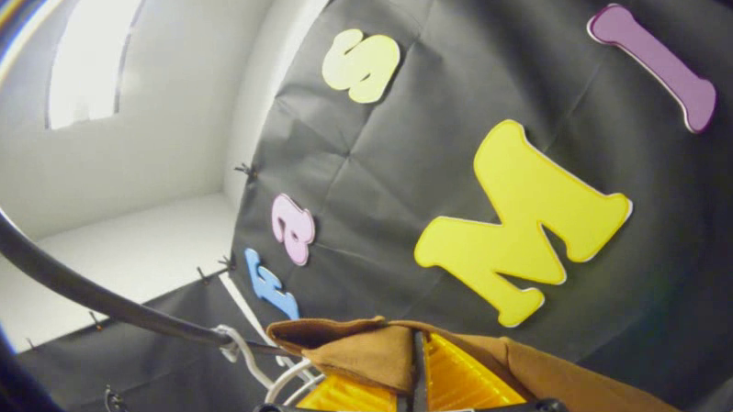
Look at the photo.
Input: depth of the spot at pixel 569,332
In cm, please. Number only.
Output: 41.0
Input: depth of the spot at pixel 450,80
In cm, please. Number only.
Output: 52.8
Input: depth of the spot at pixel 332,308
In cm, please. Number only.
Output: 86.0
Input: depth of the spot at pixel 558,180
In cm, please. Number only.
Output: 40.1
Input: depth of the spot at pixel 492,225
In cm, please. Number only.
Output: 49.6
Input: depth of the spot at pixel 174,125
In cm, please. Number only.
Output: 163.4
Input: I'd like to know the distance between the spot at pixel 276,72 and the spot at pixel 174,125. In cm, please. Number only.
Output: 86.3
